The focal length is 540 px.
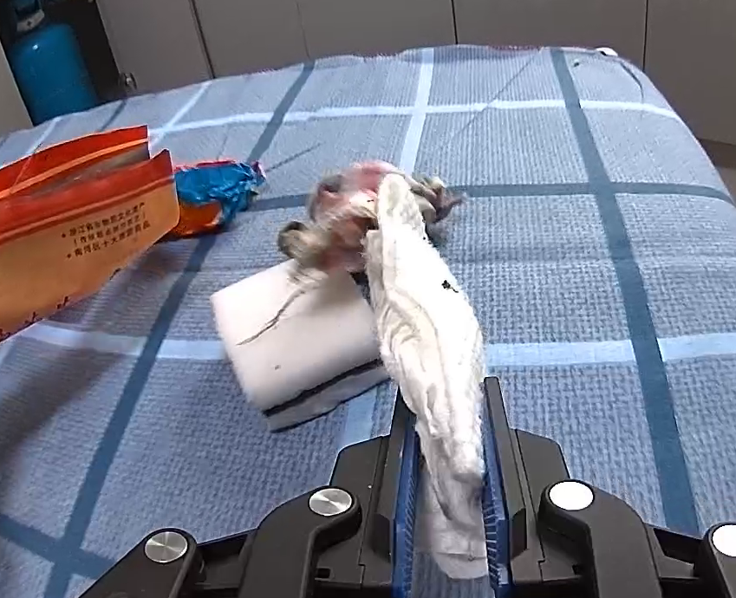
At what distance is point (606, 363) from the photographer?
6.99 inches

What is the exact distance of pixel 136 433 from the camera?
199 mm

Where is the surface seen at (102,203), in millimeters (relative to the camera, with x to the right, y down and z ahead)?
(-110, -37, 198)

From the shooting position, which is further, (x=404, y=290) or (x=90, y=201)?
(x=90, y=201)

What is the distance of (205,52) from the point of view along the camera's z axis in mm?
1461

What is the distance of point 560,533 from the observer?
0.235 feet

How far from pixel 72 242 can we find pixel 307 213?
0.415 ft

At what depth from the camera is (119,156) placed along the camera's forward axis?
0.199 m

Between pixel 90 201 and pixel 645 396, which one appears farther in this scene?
pixel 90 201

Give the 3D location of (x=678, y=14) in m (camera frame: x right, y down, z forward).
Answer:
(0.593, -0.556, 0.807)

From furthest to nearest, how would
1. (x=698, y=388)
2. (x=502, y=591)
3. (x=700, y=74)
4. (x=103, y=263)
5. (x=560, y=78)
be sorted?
(x=700, y=74) → (x=560, y=78) → (x=103, y=263) → (x=698, y=388) → (x=502, y=591)

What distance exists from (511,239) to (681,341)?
0.091m

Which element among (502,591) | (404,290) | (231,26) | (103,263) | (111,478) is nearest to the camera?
(502,591)

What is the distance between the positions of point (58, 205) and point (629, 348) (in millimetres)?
225

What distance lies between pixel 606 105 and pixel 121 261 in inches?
11.90

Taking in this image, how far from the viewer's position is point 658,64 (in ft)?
2.970

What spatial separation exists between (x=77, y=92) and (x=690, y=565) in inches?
80.42

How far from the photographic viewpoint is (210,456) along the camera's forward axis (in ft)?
0.610

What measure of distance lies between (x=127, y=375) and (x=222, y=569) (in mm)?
173

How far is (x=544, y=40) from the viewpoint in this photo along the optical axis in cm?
99.8

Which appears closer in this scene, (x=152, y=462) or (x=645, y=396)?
(x=645, y=396)

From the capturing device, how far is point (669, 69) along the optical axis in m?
0.899

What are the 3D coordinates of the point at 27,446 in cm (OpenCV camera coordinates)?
(-15.6, 6.8, 20.1)
